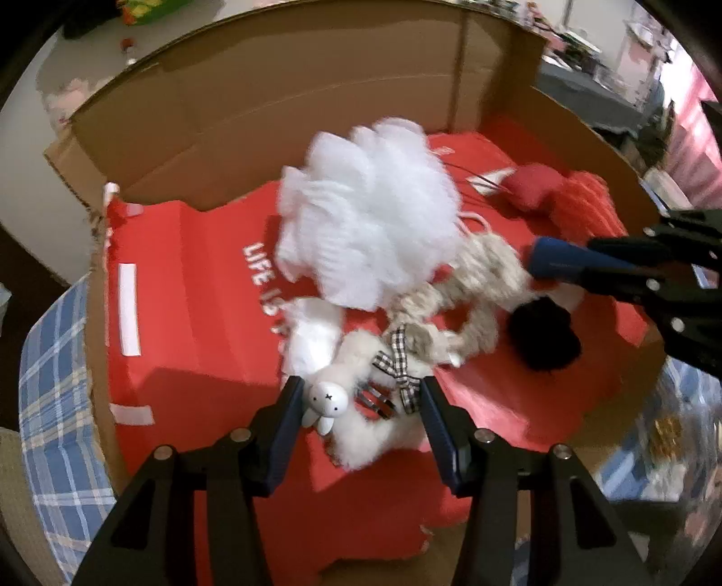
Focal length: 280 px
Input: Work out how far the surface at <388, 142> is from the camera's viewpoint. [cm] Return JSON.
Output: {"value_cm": 10.6}
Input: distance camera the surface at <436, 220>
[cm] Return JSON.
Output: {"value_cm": 10.6}
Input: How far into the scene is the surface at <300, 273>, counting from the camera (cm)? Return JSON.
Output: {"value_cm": 12.0}
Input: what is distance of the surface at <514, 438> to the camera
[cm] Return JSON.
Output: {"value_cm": 11.8}
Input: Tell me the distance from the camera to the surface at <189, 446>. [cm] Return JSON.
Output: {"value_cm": 9.9}
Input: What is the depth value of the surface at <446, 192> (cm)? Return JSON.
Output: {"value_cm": 11.0}
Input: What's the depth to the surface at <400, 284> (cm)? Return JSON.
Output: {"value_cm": 11.3}
